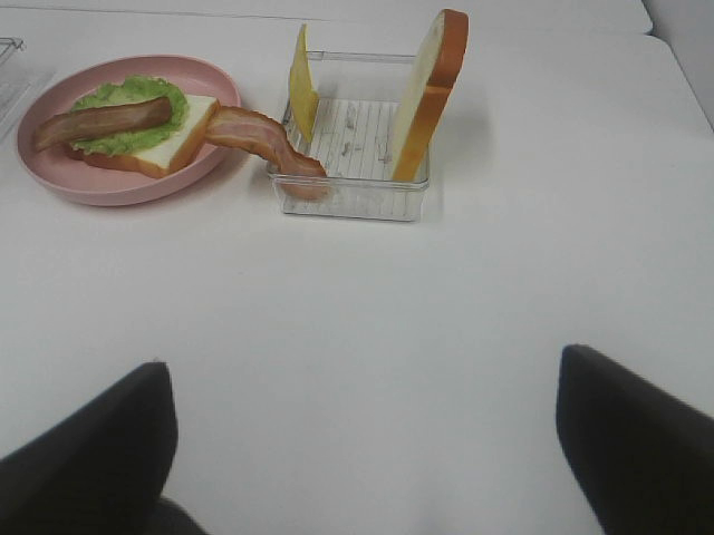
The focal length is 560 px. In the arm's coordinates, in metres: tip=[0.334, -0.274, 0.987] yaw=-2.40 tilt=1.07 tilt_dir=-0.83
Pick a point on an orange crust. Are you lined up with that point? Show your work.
Orange crust: pixel (452, 50)
Going straight down, the gripper lands: below the image
Offset right in the image ~ 0.075 m
Offset up in the image ~ 0.315 m
Image right, in the arm's axes = (cos(yaw), sin(yaw)) = (cos(-2.40), sin(-2.40)) = (-0.737, -0.675)
Image up, in the arm's axes = (-sin(yaw), cos(yaw)) = (0.675, -0.737)
Move = offset right * image right + offset up * image up = 0.075 * (-0.737, -0.675) + 0.315 * (0.675, -0.737) = (0.157, -0.283) m
Target = tip + move = (0.334, -0.274) + (0.157, -0.283) = (0.491, -0.557) m
Distance to move = sqrt(0.157**2 + (-0.283)**2) = 0.324 m
Lined up (within 0.02 m)? 0.324 >= 0.02, so no
